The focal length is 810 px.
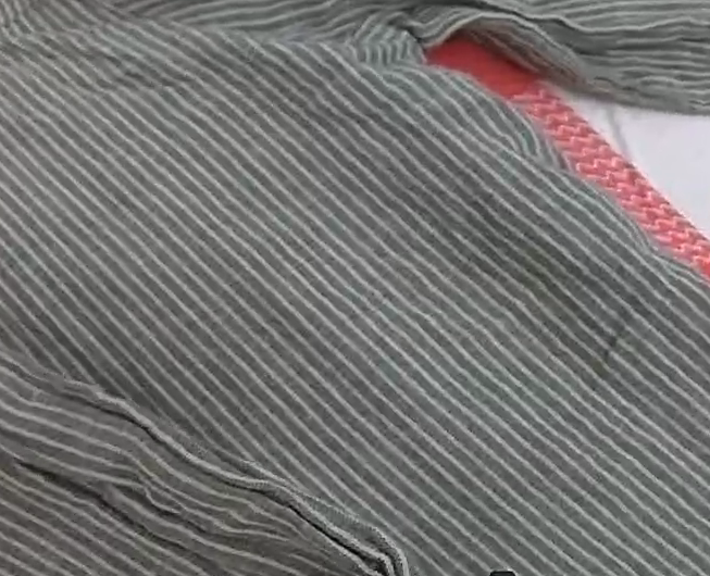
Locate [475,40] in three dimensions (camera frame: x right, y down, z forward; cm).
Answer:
(3.5, -7.6, 24.0)

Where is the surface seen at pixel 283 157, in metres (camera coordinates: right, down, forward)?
(-0.019, -0.035, 0.215)

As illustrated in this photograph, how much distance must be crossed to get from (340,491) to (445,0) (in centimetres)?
14.3

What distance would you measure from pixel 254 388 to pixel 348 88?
83 mm

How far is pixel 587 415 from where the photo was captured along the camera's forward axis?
185 millimetres

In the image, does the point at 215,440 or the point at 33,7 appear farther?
the point at 33,7

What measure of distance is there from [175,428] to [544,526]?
8.8 centimetres

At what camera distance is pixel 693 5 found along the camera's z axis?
0.237m

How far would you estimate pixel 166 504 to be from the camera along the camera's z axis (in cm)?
17.7

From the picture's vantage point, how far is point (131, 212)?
0.210 metres

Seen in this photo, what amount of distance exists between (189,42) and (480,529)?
15.4cm

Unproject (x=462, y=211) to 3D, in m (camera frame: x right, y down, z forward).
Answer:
(0.027, -0.019, 0.203)

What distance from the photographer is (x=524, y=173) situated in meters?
0.201

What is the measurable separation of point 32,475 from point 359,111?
123 mm

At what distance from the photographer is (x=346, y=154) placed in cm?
21.2

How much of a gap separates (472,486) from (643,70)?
0.142m

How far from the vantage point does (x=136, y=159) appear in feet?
0.708

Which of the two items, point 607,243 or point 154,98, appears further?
point 154,98

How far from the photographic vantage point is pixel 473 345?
0.636ft

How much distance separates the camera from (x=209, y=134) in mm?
218

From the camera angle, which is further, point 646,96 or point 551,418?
point 646,96
